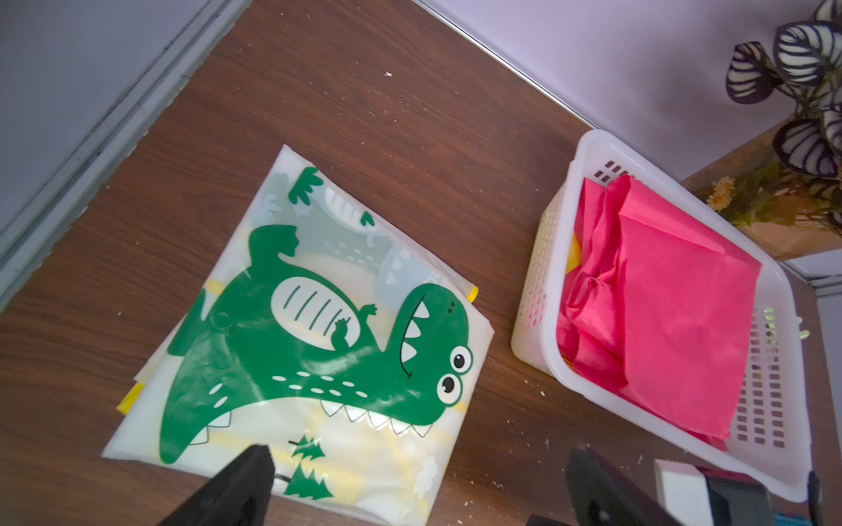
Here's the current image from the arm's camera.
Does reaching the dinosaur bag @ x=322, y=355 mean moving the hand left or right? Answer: left
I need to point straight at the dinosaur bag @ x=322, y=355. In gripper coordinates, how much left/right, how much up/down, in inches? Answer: left: 3.0, down: 2.3
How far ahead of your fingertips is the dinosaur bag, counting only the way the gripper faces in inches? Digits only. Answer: 4.5
